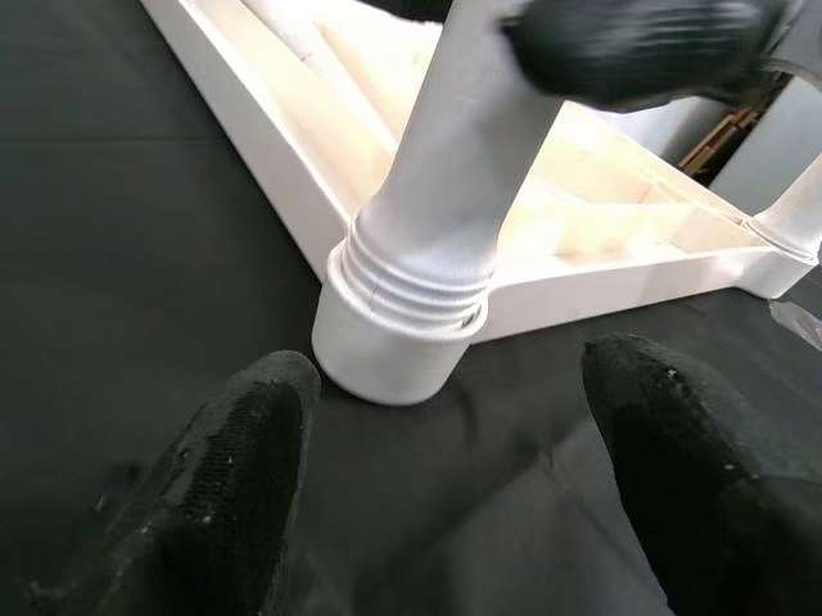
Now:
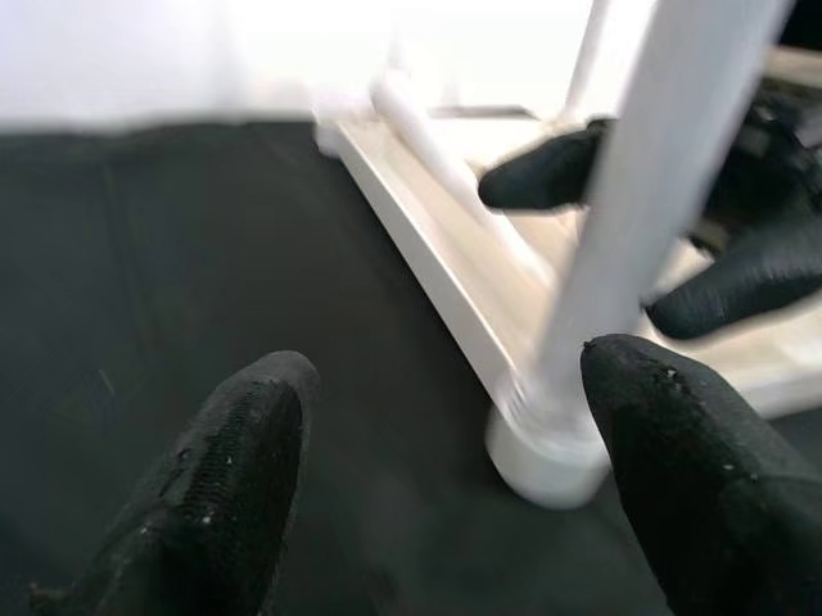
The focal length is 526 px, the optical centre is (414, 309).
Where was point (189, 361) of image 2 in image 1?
out of view
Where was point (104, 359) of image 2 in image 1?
out of view
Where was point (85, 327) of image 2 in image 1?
out of view
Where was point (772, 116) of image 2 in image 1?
out of view
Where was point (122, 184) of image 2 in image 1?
out of view
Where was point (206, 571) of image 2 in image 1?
on the gripper
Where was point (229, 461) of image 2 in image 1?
on the gripper
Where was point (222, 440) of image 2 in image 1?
on the gripper
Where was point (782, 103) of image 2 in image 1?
out of view
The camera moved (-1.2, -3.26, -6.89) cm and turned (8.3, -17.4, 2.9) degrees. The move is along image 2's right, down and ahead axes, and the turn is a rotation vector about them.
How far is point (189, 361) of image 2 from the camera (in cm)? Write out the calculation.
Match in image 1: out of view, so can't triangulate
Depth: about 30.6 cm
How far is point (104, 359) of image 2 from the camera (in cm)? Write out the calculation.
Match in image 1: out of view, so can't triangulate
Depth: about 29.8 cm
